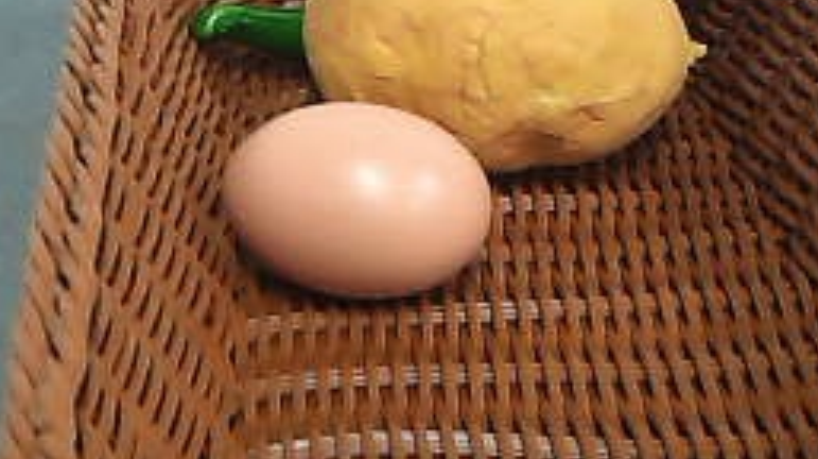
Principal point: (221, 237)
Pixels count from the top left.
quick one: x, y, z of the pink egg from the camera in inches? axes x right, y down, z forward.
[1.1, -0.3, 12.1]

